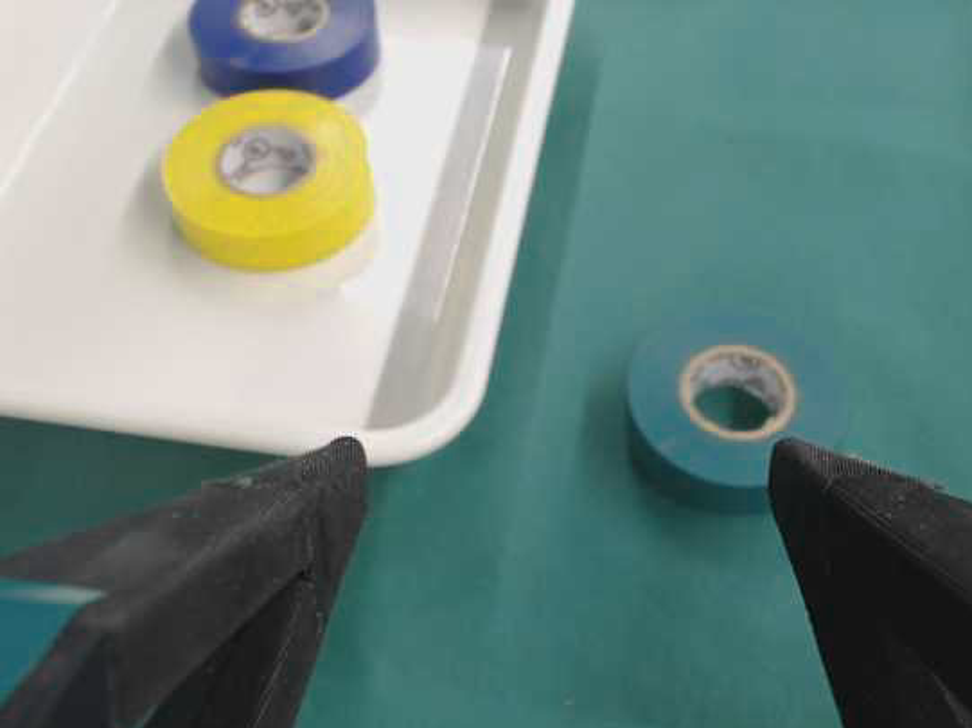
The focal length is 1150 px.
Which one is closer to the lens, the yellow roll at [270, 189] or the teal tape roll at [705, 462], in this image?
teal tape roll
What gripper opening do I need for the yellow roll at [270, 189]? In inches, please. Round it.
3
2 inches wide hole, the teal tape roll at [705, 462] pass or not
Nope
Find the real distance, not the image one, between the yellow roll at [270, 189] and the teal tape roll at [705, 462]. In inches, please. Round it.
7
